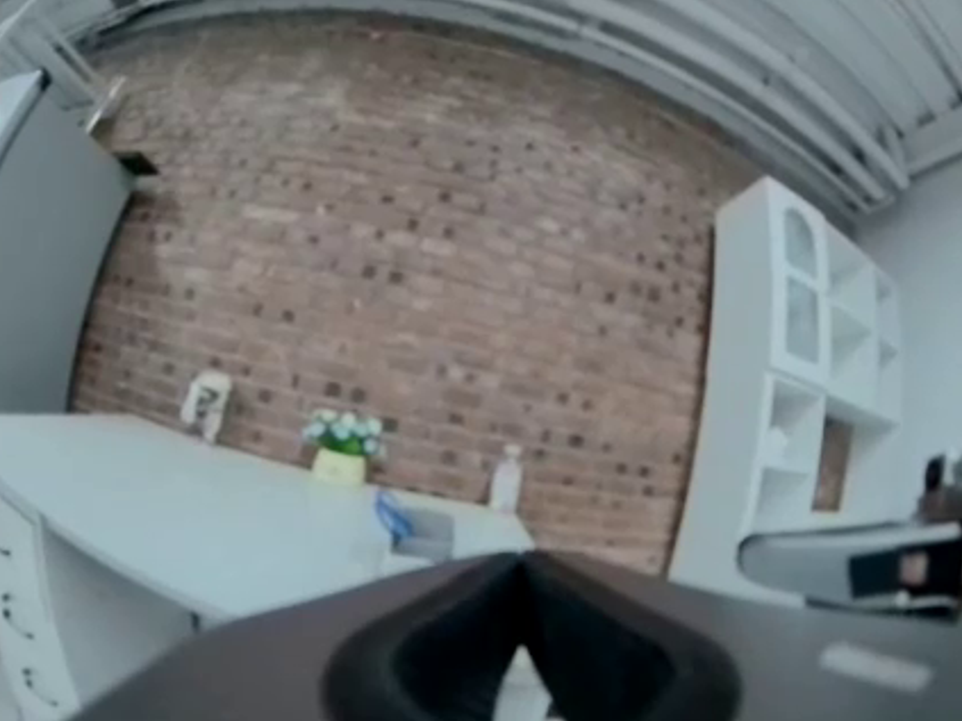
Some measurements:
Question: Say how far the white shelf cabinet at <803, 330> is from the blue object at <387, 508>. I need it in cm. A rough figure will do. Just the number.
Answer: 121

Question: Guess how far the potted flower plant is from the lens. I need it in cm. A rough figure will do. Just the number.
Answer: 75

